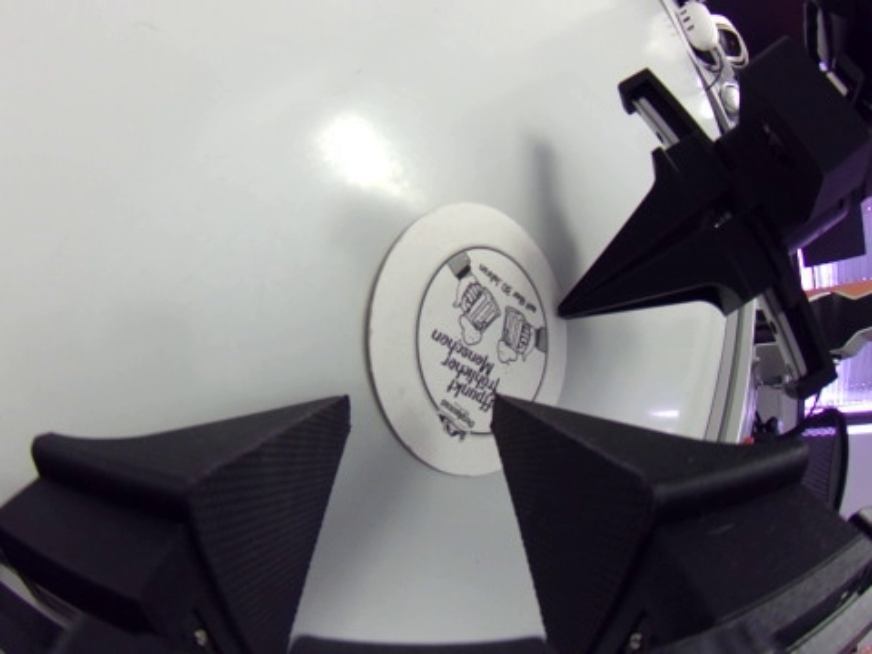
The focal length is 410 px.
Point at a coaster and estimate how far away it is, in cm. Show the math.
Pixel: (465, 327)
Edge pixels: (467, 204), (467, 475)
Apparent span = 475 − 204 = 271 px
Real span ≈ 10.1 cm
Distance from the camera = focal length × real span / apparent span = 410 × 10.1 / 271 = 15.3 cm
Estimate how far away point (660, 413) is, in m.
0.25
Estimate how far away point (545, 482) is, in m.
0.08
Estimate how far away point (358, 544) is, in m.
0.11
